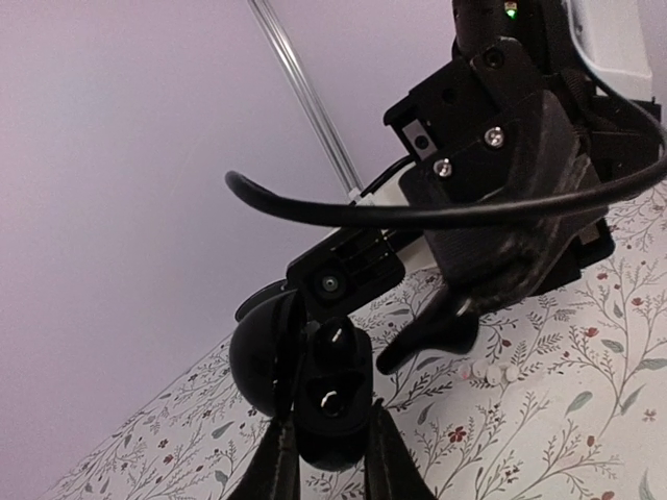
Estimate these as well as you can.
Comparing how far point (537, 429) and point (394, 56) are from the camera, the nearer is point (537, 429).
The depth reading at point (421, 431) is 24.8 centimeters.
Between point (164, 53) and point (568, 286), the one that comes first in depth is point (568, 286).
